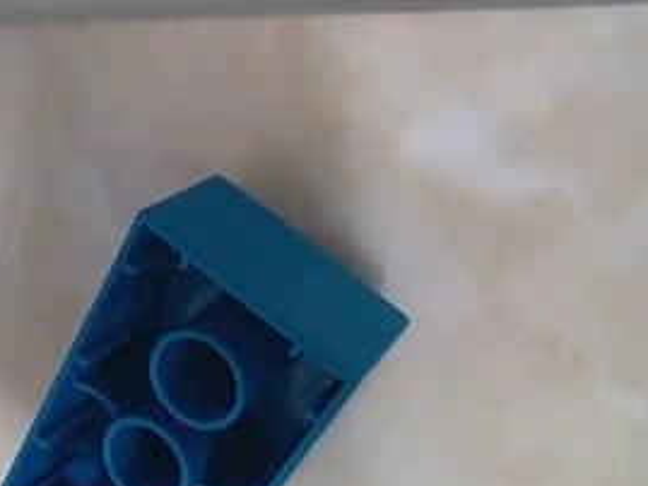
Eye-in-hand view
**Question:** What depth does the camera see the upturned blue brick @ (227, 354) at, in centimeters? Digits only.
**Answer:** 11.0

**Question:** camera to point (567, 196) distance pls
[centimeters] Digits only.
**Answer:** 11.3

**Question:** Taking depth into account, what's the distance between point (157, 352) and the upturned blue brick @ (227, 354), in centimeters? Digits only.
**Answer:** 1.0

